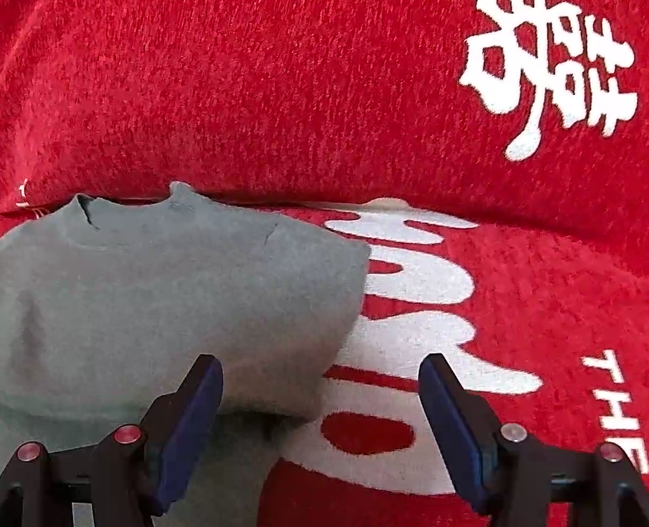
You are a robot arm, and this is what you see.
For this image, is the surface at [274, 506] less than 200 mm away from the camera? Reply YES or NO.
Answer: YES.
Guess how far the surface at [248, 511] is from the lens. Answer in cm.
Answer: Roughly 12.4 cm from the viewpoint.
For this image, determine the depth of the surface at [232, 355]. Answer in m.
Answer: Depth: 0.187 m.
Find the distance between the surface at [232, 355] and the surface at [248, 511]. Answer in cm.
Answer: Best guess: 8.5 cm.
